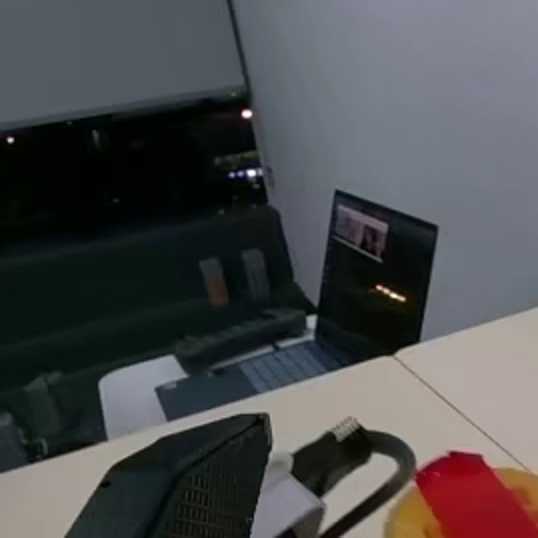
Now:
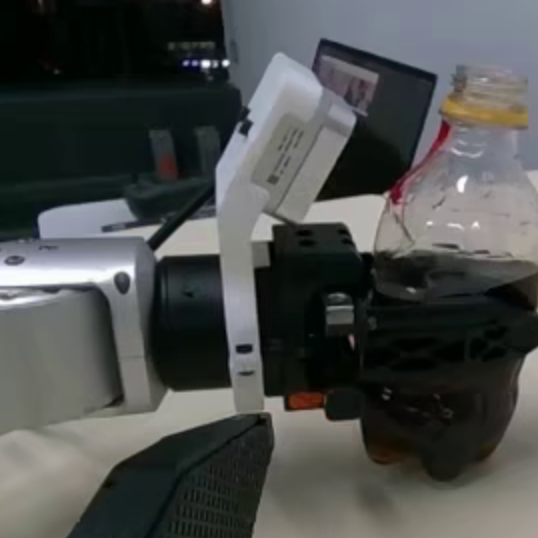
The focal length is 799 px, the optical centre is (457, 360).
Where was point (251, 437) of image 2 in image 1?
on the gripper
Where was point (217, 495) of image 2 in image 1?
on the gripper
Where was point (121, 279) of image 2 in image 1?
out of view
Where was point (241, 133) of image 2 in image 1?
hidden
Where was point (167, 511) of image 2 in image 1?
on the gripper
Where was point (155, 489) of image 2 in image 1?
on the gripper
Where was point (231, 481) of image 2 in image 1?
on the gripper
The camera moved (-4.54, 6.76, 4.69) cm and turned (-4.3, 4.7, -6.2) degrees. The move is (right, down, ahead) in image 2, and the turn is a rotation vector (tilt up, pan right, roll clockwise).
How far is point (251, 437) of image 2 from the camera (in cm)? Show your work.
Match in image 1: it moves with the camera, so can't triangulate
Depth ≈ 9.6 cm
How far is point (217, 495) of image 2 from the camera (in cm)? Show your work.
Match in image 1: it moves with the camera, so can't triangulate
Depth ≈ 8.3 cm
